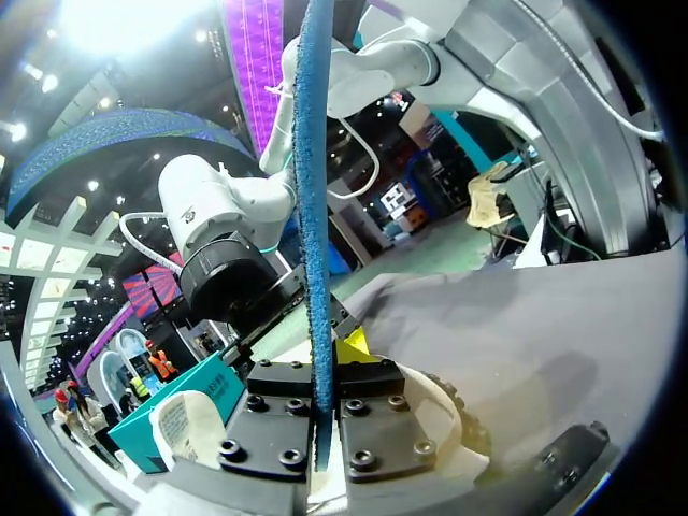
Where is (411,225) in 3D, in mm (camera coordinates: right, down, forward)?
(1936, -824, 5591)

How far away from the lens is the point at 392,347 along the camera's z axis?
0.339 m

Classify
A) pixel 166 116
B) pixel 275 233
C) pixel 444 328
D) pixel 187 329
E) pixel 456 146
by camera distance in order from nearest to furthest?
pixel 444 328 → pixel 275 233 → pixel 166 116 → pixel 456 146 → pixel 187 329

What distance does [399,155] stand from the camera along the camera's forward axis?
16.778 feet

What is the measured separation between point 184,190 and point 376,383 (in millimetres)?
284

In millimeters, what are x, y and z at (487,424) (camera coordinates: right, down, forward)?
(120, 132, 112)

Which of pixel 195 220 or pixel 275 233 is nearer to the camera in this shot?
pixel 195 220

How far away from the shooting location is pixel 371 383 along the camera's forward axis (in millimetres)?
72

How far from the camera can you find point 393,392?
0.072 metres

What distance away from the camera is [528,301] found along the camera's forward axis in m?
0.194

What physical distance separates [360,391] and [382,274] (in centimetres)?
80.8

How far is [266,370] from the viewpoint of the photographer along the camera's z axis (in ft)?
0.258

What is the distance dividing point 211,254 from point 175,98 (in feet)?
16.780

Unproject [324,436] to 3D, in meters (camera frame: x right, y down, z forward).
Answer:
(-0.005, 0.077, 0.075)

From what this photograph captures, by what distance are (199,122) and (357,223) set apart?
4.766 metres

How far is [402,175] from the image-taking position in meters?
5.279

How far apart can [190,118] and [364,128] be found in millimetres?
4355

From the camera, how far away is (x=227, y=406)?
43.0cm

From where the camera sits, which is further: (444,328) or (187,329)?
(187,329)

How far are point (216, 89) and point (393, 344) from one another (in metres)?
5.362

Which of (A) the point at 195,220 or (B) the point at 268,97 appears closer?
(A) the point at 195,220

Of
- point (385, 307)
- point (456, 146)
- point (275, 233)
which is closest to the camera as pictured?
point (275, 233)

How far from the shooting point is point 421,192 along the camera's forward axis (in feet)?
16.644
